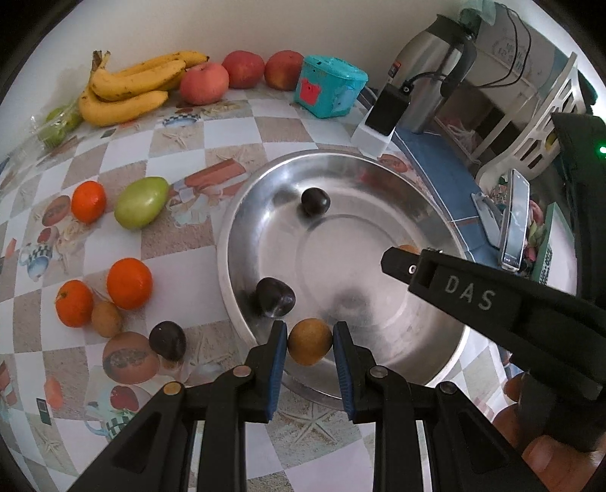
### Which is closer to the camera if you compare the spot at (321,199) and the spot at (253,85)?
spot at (321,199)

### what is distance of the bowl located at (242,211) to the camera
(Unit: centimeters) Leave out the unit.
16.7

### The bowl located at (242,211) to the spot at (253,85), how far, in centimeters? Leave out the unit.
29.4

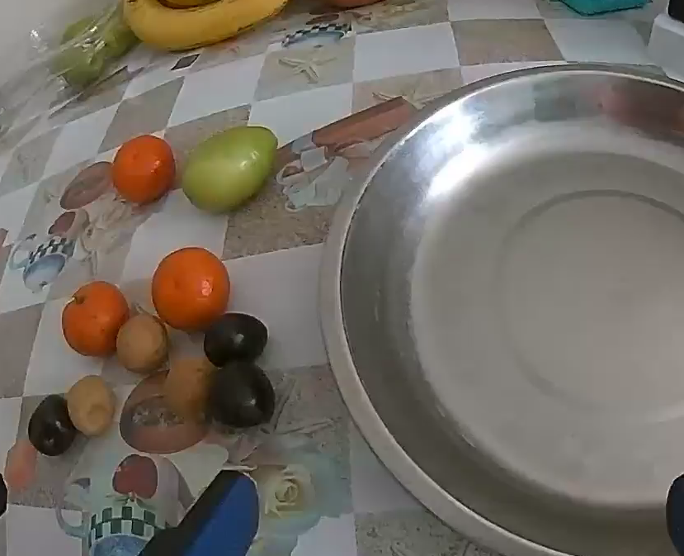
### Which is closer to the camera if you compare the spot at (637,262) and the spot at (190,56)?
spot at (637,262)

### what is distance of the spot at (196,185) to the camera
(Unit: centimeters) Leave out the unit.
24.9

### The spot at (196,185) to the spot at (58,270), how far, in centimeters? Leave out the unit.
12.9

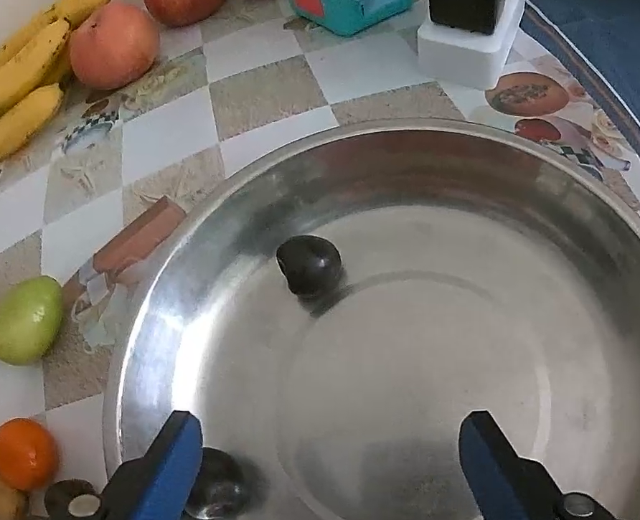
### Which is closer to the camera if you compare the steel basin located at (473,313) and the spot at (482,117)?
steel basin located at (473,313)

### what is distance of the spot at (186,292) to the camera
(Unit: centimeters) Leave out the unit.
18.6

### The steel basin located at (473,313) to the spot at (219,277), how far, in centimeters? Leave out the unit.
11.2

